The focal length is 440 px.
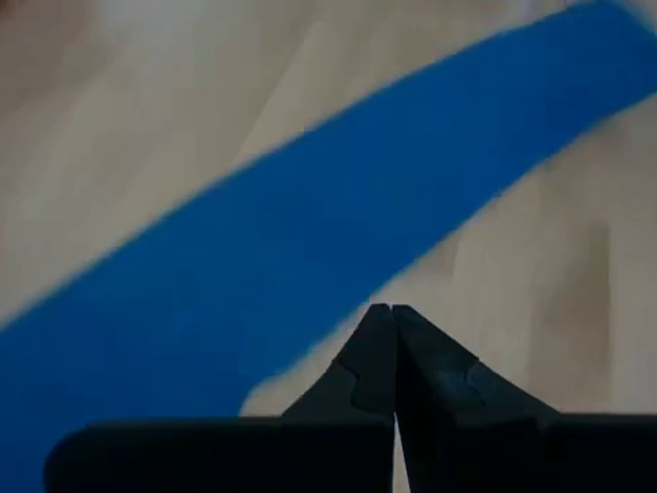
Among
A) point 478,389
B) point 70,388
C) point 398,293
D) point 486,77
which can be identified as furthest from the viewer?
point 486,77

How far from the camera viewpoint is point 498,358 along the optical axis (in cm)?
21.1

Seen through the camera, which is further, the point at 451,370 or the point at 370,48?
the point at 370,48

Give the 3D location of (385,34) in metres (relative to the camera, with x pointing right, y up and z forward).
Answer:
(0.042, 0.155, 0.323)

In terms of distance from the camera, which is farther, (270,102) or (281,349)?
(270,102)

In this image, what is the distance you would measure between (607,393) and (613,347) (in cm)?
2.6

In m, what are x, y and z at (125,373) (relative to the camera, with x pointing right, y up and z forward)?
(-0.086, -0.054, 0.192)

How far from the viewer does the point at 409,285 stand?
226 millimetres

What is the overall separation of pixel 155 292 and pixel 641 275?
0.262m

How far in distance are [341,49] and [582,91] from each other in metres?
0.180

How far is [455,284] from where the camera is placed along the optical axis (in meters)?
0.229

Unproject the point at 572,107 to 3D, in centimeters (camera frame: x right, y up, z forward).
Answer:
(17.4, 9.9, 30.6)

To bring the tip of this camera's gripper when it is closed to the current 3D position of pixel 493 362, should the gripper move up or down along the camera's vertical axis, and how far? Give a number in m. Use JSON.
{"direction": "down", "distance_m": 0.036}

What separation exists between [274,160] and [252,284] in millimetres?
78

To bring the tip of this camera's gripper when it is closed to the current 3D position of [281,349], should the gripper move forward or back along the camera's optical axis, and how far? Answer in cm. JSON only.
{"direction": "forward", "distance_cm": 9.5}

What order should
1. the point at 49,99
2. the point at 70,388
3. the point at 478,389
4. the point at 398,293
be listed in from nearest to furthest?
the point at 478,389 < the point at 70,388 < the point at 398,293 < the point at 49,99

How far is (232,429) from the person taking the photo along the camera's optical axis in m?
0.034

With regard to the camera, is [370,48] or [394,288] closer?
[394,288]

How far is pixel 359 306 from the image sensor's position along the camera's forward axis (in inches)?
8.58

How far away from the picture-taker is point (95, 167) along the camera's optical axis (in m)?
0.242

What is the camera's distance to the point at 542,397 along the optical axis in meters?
0.204

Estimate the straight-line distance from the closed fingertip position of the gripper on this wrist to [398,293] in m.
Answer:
0.116

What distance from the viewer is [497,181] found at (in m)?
0.265

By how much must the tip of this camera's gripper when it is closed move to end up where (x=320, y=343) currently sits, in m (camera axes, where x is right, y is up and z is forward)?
(-0.019, -0.025, 0.098)

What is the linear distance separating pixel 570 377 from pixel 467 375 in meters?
0.180

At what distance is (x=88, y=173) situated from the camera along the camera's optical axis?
240mm

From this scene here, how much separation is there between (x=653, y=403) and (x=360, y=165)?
196 millimetres
